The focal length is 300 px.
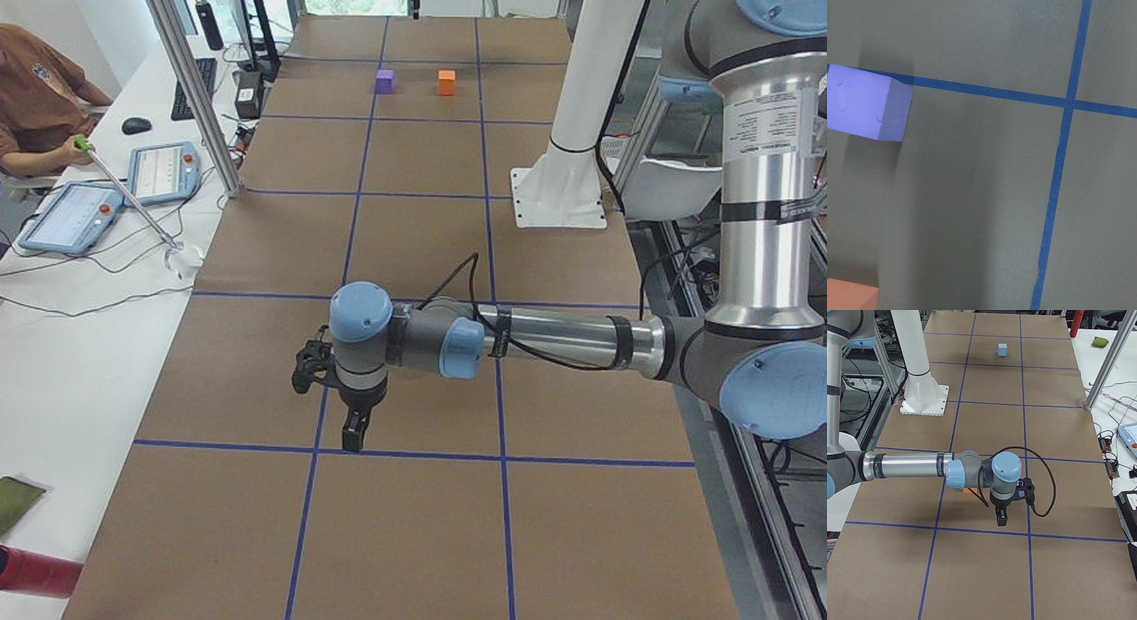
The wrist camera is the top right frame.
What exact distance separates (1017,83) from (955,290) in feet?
0.790

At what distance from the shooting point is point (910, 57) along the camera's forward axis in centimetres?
33.7

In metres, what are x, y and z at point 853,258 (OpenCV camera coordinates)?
(-0.146, 0.118, 0.349)

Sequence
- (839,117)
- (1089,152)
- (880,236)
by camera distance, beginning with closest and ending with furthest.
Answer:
(839,117) < (1089,152) < (880,236)

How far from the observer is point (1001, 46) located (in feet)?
1.069

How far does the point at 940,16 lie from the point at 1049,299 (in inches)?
13.22

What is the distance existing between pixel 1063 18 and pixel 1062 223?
0.732 feet

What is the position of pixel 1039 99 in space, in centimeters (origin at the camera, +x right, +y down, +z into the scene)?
(6.3, -6.1, 32.3)

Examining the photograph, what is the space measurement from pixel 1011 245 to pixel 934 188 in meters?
0.106

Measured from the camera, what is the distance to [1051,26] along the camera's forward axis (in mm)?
320

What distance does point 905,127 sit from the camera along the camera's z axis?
33.9cm

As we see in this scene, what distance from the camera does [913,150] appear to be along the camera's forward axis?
339 mm

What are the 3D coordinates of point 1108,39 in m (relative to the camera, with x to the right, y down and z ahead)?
(0.137, -0.125, 0.313)

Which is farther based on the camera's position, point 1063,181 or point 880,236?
point 880,236

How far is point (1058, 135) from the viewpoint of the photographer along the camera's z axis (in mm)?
322

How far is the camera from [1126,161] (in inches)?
12.38

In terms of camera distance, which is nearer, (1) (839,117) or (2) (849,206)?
(1) (839,117)

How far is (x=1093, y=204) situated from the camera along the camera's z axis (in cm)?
32.0

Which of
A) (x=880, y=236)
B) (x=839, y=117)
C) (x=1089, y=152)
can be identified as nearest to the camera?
(x=839, y=117)

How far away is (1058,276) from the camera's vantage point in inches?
12.82

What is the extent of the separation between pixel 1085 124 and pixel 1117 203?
0.093 m

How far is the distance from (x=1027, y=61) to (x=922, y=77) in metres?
0.116
